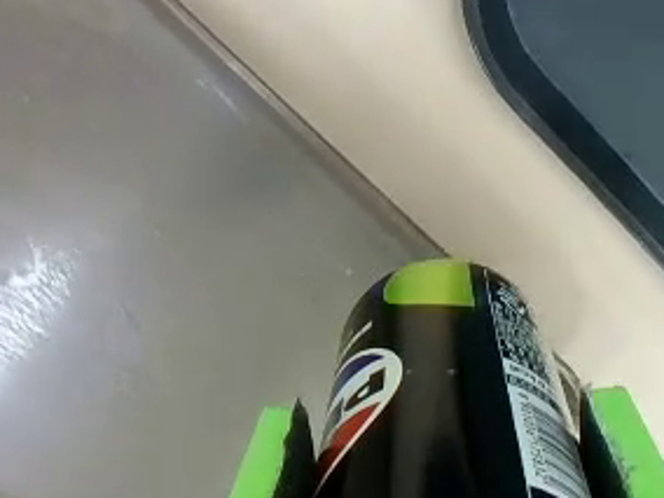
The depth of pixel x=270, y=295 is 316 mm.
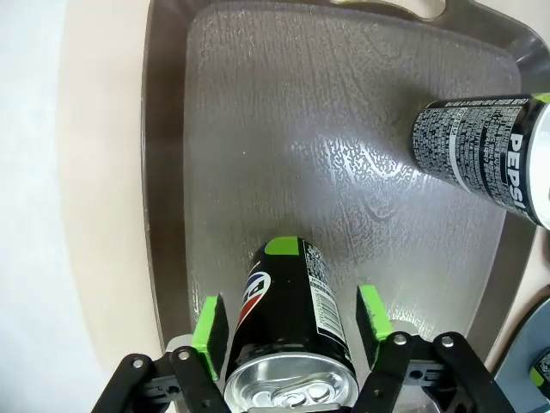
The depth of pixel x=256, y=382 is 100 mm.
